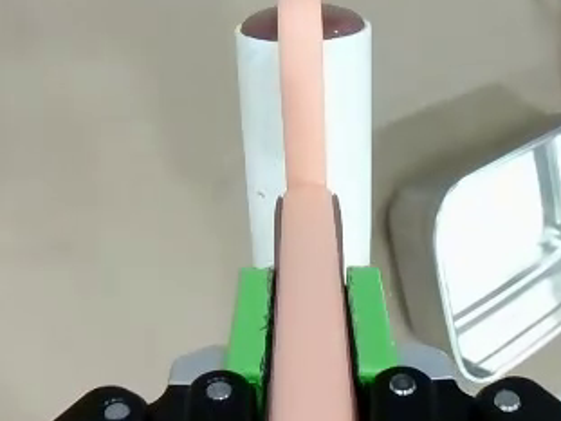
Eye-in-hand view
Behind the surface at 183,94, at a greater camera distance, sits the surface at 469,255, by 10 cm.
Of the surface at 154,33 and the roll located at 345,132, the more remote from the camera is the surface at 154,33.
Relative to the camera, the surface at 220,318 is deeper than the surface at 242,378 by 23 cm.
The actual distance between the surface at 469,255 and the roll located at 345,132 is close to 26 cm.
The surface at 44,411 lies at roughly 31 cm from the camera.
The surface at 496,69 is at a depth of 41 cm.
